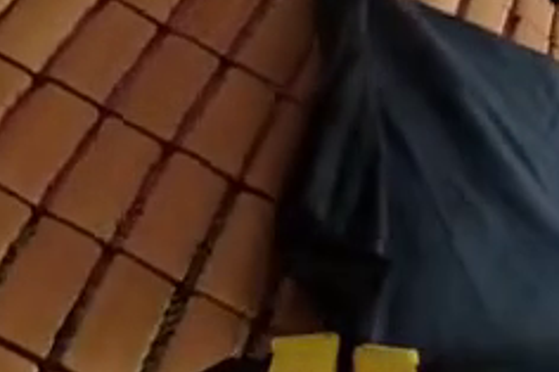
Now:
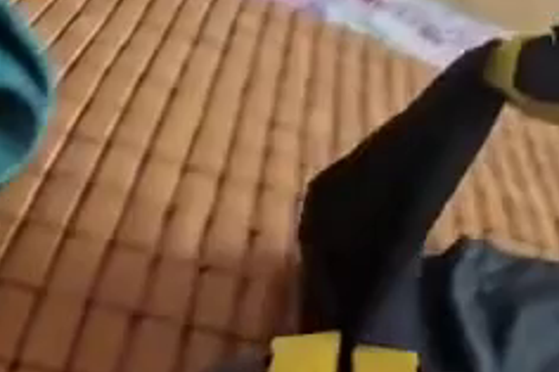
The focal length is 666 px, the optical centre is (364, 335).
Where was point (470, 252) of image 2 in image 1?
out of view
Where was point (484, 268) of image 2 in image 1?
out of view
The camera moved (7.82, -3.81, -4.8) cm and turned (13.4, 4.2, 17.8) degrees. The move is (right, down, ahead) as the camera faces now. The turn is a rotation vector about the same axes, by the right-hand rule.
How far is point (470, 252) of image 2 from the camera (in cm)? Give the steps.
Match in image 1: out of view, so can't triangulate
Depth ≈ 46.6 cm
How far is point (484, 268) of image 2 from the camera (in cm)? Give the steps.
Match in image 1: out of view, so can't triangulate
Depth ≈ 46.9 cm
